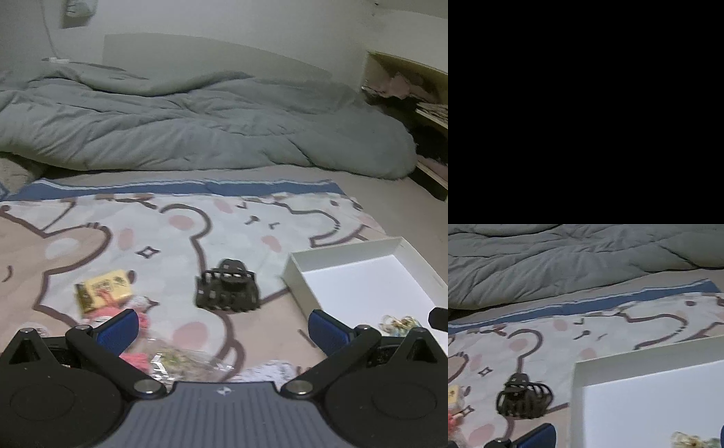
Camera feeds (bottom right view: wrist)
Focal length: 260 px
- distant one of point x=538, y=381, the white open box at x=577, y=409: point x=538, y=381
- distance from point x=578, y=437 to point x=475, y=315: 0.634 m
- farther from lens, the small yellow box at x=448, y=397 or point x=611, y=249: point x=611, y=249
- camera-to-point x=578, y=437 distance: 0.307 m
- point x=658, y=287 camera range: 0.681 m
- more remote of point x=475, y=315 and point x=638, y=374: point x=475, y=315
